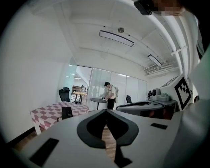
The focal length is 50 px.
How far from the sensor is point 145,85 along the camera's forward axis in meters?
3.471

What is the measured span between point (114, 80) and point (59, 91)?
8.602 ft

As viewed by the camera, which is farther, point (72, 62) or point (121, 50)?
point (121, 50)

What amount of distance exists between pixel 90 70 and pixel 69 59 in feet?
4.192

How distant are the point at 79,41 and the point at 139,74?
4.485 meters

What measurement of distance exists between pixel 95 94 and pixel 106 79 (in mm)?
1059

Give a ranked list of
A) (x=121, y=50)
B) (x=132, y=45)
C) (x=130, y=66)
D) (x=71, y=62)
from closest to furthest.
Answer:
(x=132, y=45) < (x=71, y=62) < (x=121, y=50) < (x=130, y=66)

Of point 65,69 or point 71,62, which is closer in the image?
point 65,69

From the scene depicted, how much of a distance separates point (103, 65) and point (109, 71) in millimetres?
501

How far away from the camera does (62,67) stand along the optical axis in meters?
1.417

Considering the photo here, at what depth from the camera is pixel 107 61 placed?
292.8cm

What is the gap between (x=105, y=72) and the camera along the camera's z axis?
2881mm

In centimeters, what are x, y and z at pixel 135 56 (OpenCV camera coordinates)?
(194.3, -172.3, 268.8)

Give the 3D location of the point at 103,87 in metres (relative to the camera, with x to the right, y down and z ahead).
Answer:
(-0.093, 0.185, 2.775)

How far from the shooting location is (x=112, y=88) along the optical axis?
2.179 meters

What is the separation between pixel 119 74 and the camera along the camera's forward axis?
303.6 centimetres

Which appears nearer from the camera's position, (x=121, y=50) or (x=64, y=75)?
(x=64, y=75)

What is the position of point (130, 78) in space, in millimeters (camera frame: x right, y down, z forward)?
(1772, -367, 3203)

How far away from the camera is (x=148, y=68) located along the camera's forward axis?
3018 mm

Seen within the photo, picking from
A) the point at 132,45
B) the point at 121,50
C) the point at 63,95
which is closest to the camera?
the point at 63,95

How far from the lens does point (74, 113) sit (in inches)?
23.35

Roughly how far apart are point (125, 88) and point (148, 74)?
267.2 cm

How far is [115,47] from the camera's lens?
2344 mm
